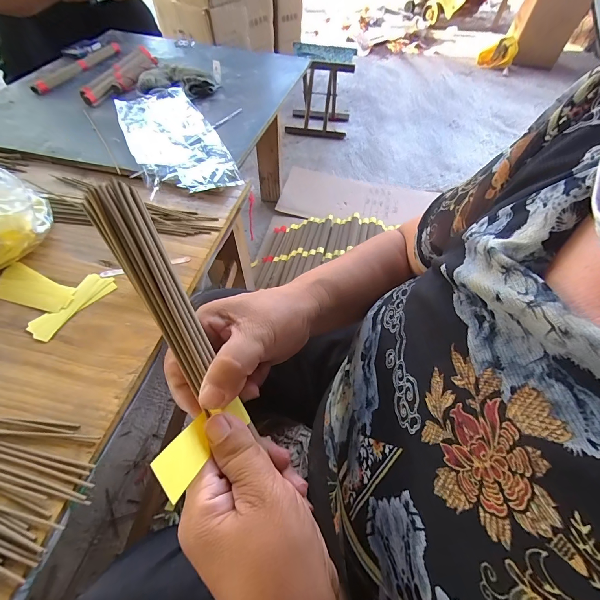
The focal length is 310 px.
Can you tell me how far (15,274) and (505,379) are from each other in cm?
60.7

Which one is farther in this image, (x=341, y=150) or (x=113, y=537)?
(x=341, y=150)

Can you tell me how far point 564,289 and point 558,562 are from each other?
0.339 feet

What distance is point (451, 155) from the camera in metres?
1.425

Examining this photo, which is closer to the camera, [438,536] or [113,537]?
[438,536]

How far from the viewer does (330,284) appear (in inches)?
9.92

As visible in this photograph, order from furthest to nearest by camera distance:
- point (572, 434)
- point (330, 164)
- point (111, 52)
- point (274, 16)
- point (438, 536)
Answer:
1. point (274, 16)
2. point (330, 164)
3. point (111, 52)
4. point (438, 536)
5. point (572, 434)

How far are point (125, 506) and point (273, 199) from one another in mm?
1015

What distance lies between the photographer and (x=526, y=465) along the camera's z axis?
113 millimetres

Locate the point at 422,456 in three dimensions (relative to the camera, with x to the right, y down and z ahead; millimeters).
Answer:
(63, 80, 157)

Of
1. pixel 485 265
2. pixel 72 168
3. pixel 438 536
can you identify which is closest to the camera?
pixel 438 536

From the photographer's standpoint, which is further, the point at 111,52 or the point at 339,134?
the point at 339,134

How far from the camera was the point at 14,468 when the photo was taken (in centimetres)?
31.3

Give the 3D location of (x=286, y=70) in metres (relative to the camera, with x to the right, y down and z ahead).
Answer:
(-0.038, -0.643, 0.872)

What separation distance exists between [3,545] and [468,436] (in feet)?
1.323

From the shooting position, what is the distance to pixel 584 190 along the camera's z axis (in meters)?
0.142

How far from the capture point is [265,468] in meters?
0.156

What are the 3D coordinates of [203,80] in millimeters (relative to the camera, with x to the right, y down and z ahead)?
(-238, -542, 771)

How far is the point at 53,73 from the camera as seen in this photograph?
2.734ft

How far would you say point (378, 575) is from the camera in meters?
0.161

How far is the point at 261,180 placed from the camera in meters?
1.161

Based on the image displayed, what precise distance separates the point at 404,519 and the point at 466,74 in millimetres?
2613
